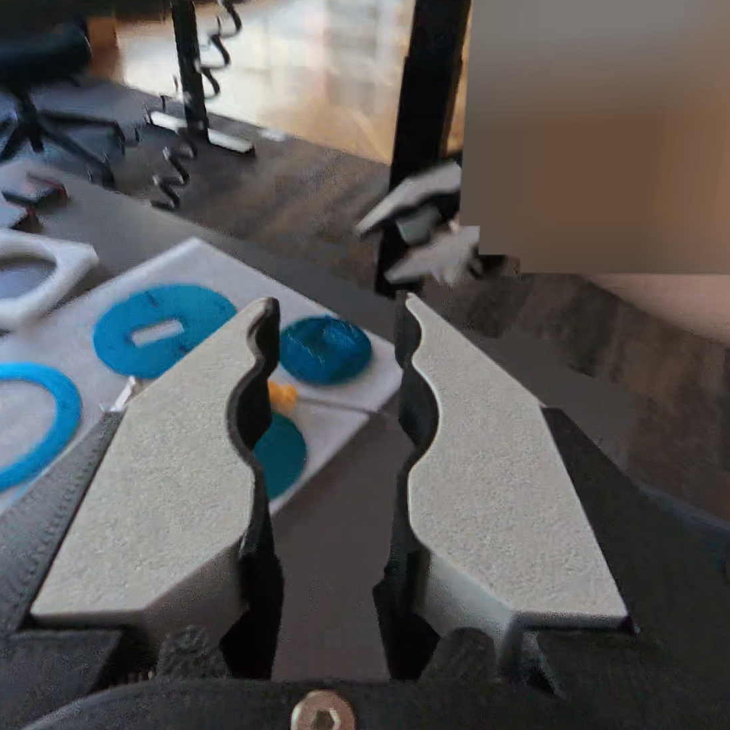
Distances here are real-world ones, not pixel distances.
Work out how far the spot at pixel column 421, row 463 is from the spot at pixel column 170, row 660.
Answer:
Somewhere around 43 millimetres.
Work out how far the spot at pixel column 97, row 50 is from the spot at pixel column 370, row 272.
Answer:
Somewhere around 2568 millimetres.
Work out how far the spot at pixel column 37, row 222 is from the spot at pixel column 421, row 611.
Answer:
Somewhere around 621 millimetres.
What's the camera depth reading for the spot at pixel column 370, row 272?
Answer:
Roughly 1735 millimetres from the viewpoint.
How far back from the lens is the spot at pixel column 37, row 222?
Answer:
It's roughly 549 millimetres from the lens.
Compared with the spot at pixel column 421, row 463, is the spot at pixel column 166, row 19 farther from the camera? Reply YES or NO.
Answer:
YES
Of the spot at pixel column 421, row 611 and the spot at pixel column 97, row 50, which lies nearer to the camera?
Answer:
The closer one is the spot at pixel column 421, row 611.
